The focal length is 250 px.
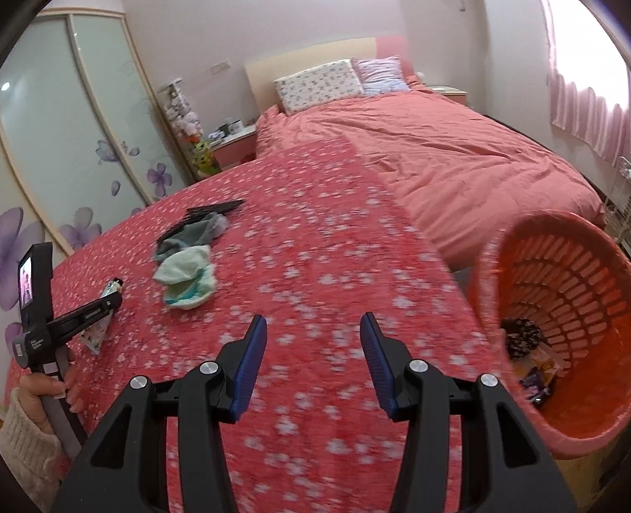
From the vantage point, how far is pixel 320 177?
1.066 feet

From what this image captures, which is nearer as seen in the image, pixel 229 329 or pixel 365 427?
pixel 365 427

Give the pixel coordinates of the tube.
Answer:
(97, 334)

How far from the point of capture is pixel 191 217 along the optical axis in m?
0.300

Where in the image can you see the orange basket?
(574, 286)

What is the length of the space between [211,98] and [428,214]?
210.5 centimetres

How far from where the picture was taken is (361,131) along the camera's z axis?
113.4 cm

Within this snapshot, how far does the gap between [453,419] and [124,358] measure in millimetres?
299

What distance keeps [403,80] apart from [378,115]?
868 millimetres

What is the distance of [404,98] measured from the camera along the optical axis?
1.467m

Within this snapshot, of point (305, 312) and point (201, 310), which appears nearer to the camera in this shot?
point (305, 312)

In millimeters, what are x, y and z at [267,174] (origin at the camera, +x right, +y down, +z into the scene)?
(-77, -133, 378)

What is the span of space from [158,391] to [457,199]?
2.370 feet

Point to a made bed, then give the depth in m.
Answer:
(454,157), 0.775 m

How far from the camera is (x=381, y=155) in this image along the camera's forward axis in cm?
86.6

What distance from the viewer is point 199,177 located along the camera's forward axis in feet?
7.062

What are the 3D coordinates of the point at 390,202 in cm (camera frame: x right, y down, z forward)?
(8.1, -5.8, 25.4)

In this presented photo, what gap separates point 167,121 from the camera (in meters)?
1.695

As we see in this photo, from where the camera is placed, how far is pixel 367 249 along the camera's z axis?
21.4cm

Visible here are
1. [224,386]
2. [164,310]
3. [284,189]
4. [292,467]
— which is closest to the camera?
[224,386]
